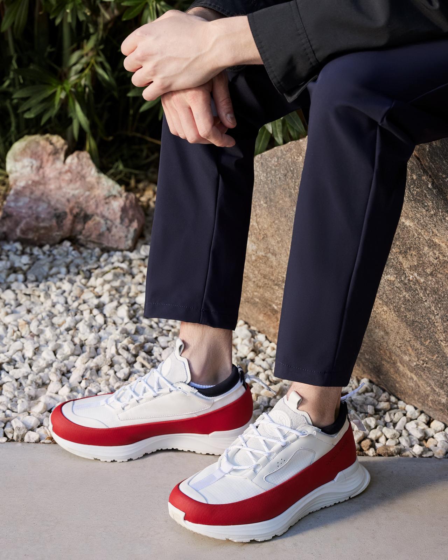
1. Is the sneaker at 155,415 more than 0.077 m in width?
A: Yes
B: No
A: Yes
2. how long is the thing, the sneaker at 155,415
Give it in metres. Round it.
0.3 m
3. From the shoe sole at 154,446, how far is the trouser cuff at 190,315? Give it in metres. Round it.
0.2 m
